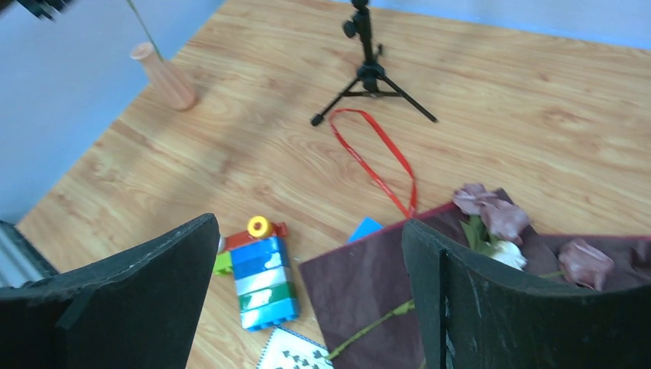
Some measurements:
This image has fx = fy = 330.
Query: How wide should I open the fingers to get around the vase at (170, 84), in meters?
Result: 0.055 meters.
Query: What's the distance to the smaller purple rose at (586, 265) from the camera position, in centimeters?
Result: 31.8 centimeters.
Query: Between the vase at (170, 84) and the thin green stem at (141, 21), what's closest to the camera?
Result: The vase.
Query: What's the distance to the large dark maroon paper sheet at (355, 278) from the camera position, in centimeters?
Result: 38.5 centimeters.
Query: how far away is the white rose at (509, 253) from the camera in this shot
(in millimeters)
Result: 345 millimeters.
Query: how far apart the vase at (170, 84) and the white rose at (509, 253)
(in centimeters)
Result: 58.8 centimeters.
